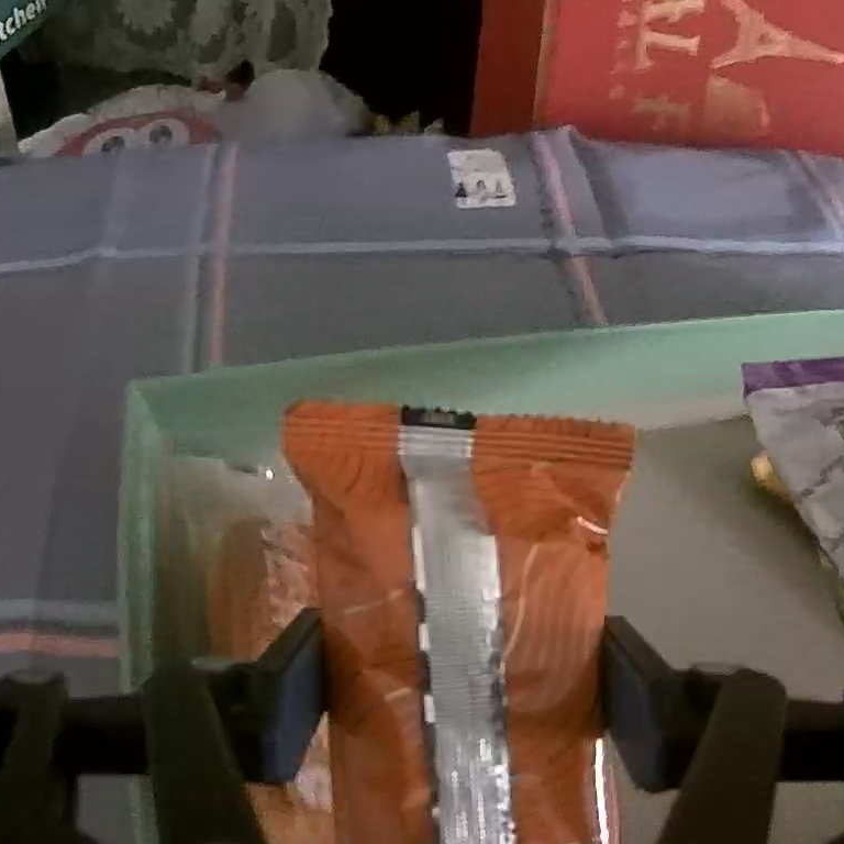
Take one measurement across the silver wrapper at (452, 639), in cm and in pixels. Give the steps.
Real size ≈ 1.4 cm
Edge pixels: (419, 643), (502, 635)
Size in pixels = √((502 - 419)² + (643 - 635)²) = 83 px
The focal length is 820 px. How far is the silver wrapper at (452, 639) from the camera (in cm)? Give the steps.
Distance = focal length · real size / size in pixels = 820 · 1.4 / 83 = 13.8 cm
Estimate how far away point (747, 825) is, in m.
0.064
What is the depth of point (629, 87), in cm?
47.5
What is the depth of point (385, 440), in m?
0.148
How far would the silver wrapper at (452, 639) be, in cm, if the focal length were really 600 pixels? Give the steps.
Distance = focal length · real size / size in pixels = 600 · 1.4 / 83 = 10.1 cm
